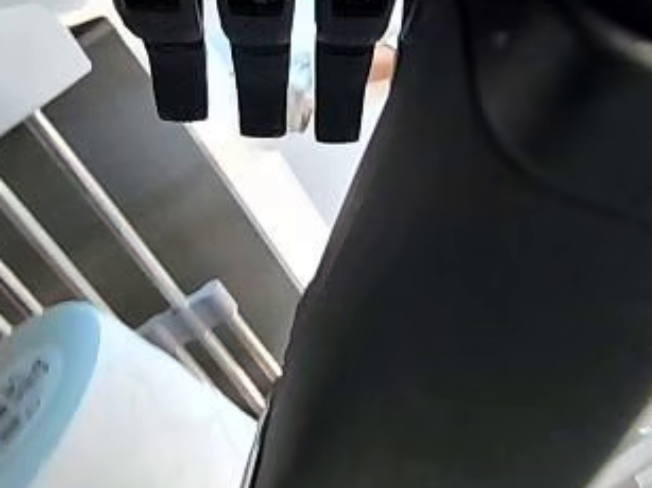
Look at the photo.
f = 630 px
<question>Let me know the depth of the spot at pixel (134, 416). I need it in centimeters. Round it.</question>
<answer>That's 15 cm.</answer>
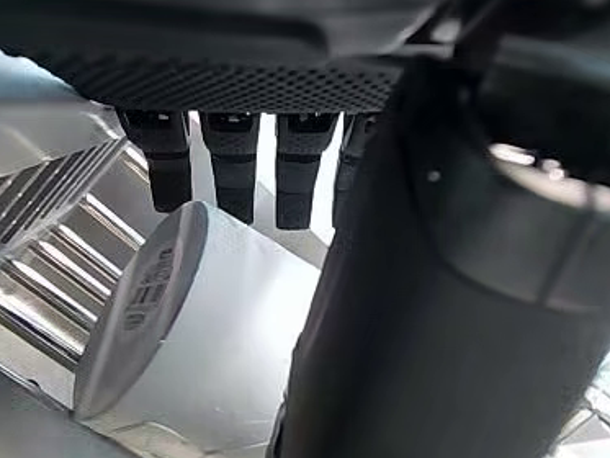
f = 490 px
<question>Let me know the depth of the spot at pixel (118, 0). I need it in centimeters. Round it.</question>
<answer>That's 5 cm.</answer>
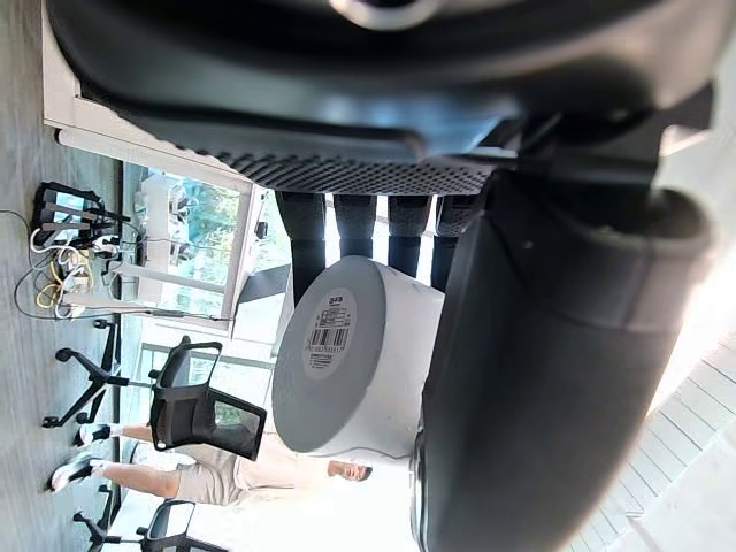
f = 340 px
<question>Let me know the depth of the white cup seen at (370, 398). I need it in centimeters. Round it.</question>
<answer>That's 9 cm.</answer>
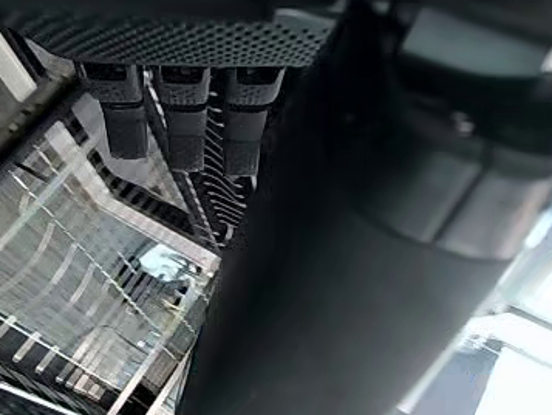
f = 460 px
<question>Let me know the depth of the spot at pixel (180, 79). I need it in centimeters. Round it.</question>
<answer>That's 13 cm.</answer>
